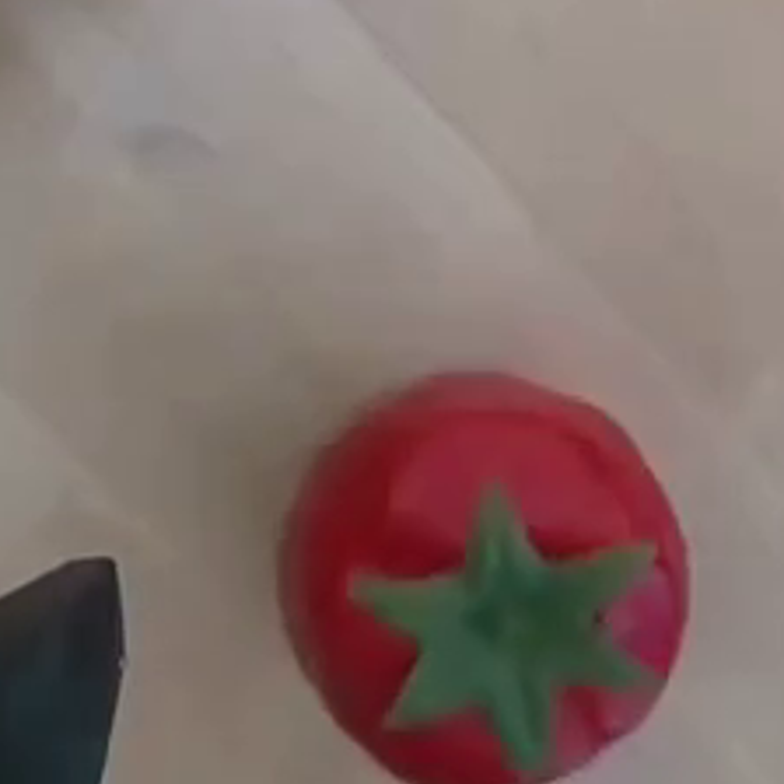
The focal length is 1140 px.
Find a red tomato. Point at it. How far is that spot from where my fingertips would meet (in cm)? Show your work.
Where the fingertips would meet: at (502, 609), depth ≈ 10.9 cm
Red tomato: at (484, 586), depth ≈ 16.3 cm
Forward = object depth − fingertip depth = 16.3 − 10.9 = 5.4 cm
Right of the fingertips ≈ 0.3 cm
Down from the fingertips ≈ 0.6 cm
Distance = √(forward² + right² + down²) = √(5.4² + 0.3² + 0.6²) = 5.4 cm
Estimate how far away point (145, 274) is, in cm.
21.0
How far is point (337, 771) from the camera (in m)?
0.230
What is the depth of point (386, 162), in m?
0.210
